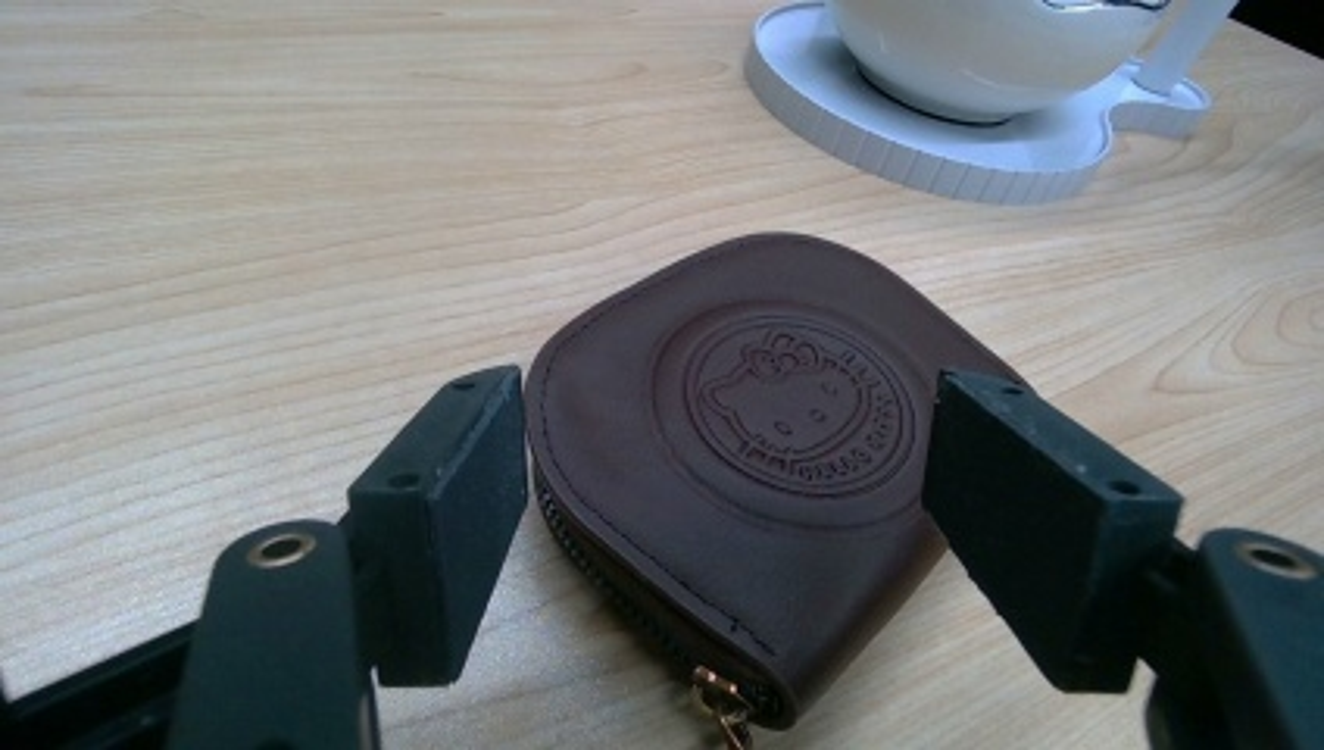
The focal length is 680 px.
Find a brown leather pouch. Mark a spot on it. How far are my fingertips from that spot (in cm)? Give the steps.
Where the fingertips would meet: at (720, 420), depth ≈ 11.4 cm
Brown leather pouch: at (729, 395), depth ≈ 14.1 cm
Ahead = object depth − fingertip depth = 14.1 − 11.4 = 2.7 cm
Right of the fingertips ≈ 0.4 cm
Down from the fingertips ≈ -0.3 cm
Distance = √(ahead² + right² + down²) = √(2.7² + 0.4² + (-0.3)²) = 2.7 cm
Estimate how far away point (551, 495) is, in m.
0.124
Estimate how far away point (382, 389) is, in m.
0.160
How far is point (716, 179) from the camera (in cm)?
24.8
